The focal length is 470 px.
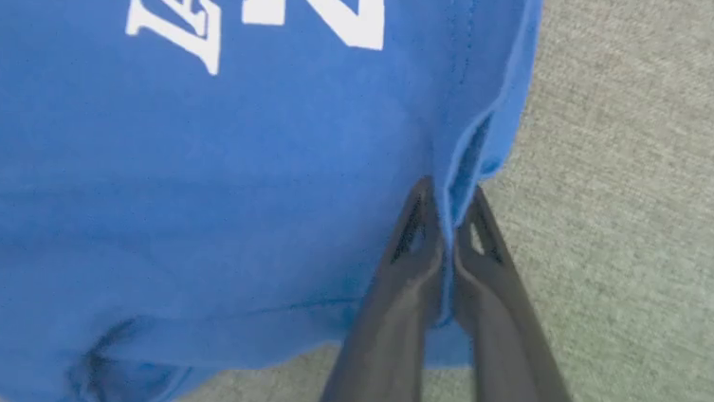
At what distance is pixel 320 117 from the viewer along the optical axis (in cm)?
9.9

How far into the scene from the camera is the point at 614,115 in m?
0.097

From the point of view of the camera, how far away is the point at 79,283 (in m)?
0.105

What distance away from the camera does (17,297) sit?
4.25 inches

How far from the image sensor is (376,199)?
98 millimetres

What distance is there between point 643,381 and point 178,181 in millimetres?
106

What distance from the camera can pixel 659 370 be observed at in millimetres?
95

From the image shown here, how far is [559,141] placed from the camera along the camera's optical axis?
3.91 inches

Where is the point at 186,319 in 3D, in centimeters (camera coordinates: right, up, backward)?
(-3.4, -2.3, -10.4)

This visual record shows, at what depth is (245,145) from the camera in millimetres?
101

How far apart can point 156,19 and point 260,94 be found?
28 mm

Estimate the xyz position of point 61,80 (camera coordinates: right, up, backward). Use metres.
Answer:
(-0.062, 0.026, -0.106)

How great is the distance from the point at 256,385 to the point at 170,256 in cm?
3.4

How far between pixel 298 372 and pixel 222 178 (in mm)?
45

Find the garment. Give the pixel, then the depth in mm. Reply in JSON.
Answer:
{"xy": [104, 141], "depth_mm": 104}
